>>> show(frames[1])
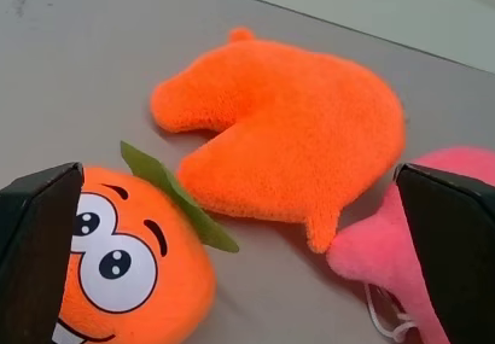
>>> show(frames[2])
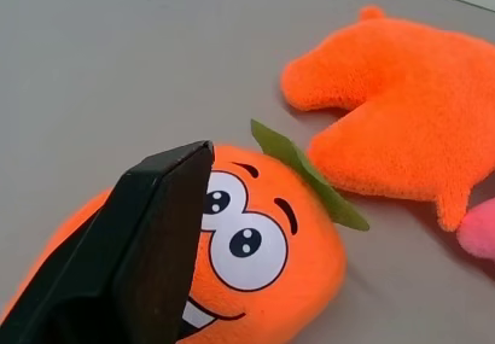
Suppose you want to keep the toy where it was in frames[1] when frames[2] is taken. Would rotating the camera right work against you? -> no
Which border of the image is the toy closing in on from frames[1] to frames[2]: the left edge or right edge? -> right edge
